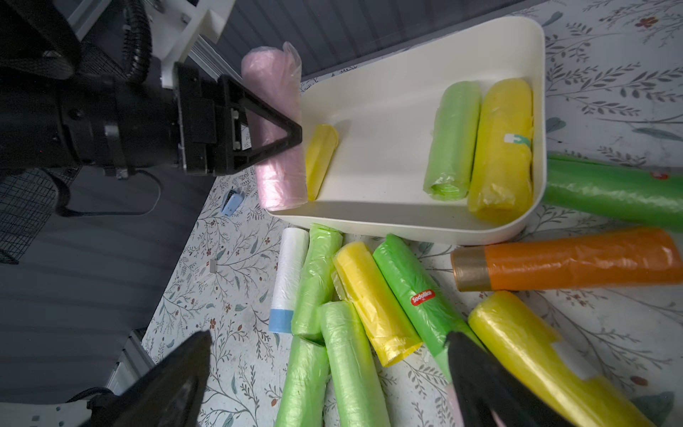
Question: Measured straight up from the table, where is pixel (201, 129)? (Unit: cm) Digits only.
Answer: 26.0

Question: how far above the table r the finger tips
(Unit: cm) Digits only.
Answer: 22.0

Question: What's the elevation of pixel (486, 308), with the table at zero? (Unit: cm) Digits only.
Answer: 4.0

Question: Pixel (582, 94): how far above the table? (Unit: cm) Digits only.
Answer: 0.0

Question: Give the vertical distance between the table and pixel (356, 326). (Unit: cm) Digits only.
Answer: 3.8

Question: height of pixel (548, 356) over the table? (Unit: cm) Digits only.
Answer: 4.3

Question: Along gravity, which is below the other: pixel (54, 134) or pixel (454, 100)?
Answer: pixel (454, 100)

